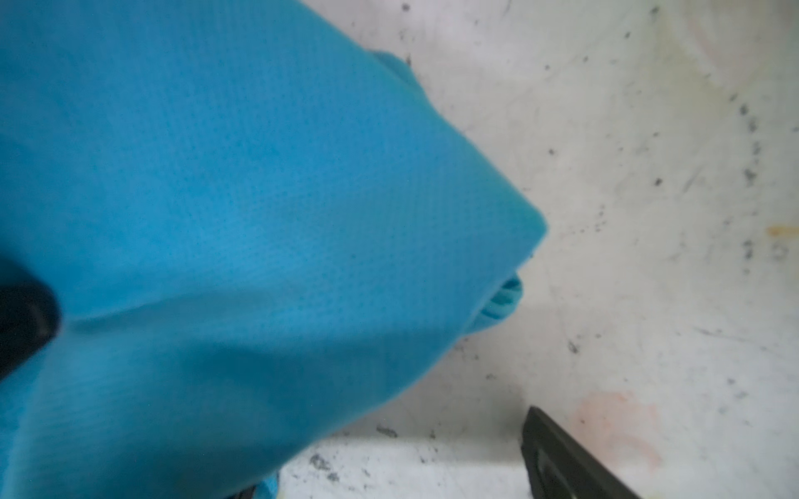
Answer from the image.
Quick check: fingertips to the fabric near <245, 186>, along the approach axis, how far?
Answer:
1.6 cm
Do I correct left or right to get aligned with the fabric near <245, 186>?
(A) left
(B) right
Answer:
(A) left
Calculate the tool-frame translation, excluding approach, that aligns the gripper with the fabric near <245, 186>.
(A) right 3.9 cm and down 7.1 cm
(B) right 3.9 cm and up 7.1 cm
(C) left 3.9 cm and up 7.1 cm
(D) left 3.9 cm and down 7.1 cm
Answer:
(C) left 3.9 cm and up 7.1 cm
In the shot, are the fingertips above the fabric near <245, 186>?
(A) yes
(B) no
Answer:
(B) no
